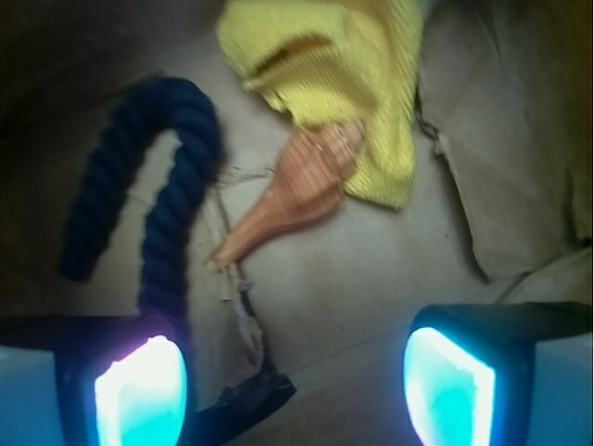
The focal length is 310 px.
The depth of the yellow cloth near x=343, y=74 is 111mm.
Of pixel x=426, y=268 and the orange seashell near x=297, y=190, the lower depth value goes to the orange seashell near x=297, y=190.
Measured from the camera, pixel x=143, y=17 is 130mm away.
